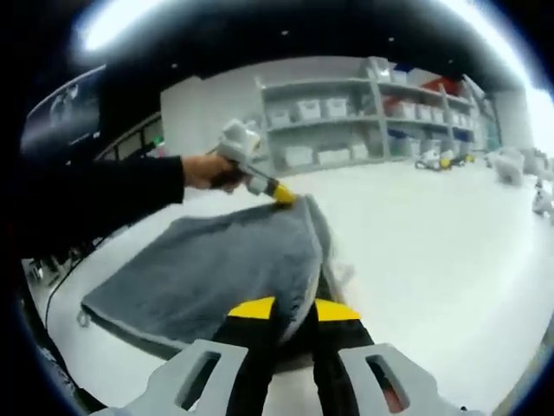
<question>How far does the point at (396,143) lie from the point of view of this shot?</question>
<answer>~269 centimeters.</answer>
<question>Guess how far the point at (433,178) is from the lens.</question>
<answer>~48 centimeters.</answer>
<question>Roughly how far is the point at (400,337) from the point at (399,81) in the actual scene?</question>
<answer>~359 centimeters.</answer>
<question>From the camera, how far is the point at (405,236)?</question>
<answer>~21 centimeters.</answer>
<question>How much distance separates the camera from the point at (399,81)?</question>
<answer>~206 centimeters.</answer>
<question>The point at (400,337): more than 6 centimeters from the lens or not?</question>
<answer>Yes.</answer>
